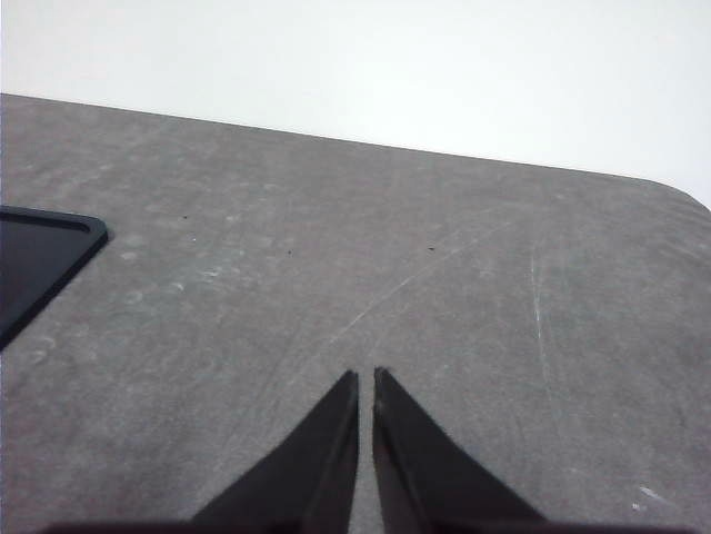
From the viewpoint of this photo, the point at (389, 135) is 69 centimeters away.
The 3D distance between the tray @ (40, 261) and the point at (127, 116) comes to 38 centimeters.
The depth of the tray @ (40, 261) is 36 centimeters.
